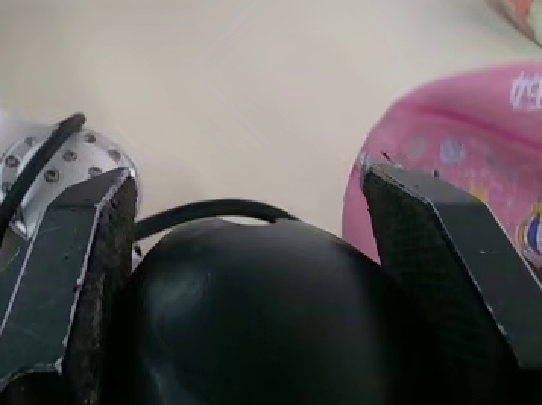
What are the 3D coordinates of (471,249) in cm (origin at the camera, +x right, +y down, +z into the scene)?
(2.3, 0.5, 7.2)

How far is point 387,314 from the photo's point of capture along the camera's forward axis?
0.249 ft

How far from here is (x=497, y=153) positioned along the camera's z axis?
0.821 ft

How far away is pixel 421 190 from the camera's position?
8.4cm

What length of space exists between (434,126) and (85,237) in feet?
0.687

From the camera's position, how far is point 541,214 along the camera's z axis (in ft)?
0.809

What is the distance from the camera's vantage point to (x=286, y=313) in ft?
0.233

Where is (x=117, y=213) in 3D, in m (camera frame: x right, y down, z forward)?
(-0.022, 0.002, 0.084)

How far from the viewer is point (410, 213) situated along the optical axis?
0.274 ft

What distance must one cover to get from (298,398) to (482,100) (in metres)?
0.208

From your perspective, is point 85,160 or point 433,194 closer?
point 433,194

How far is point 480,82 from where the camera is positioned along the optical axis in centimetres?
24.6

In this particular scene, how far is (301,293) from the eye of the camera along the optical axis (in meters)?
0.074

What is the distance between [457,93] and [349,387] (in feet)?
0.678

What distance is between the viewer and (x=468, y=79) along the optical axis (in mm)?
250

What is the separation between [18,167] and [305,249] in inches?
6.68

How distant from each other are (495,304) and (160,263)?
0.133 ft

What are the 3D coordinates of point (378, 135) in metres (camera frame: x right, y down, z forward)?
(0.047, -0.030, 0.266)

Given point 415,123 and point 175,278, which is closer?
point 175,278
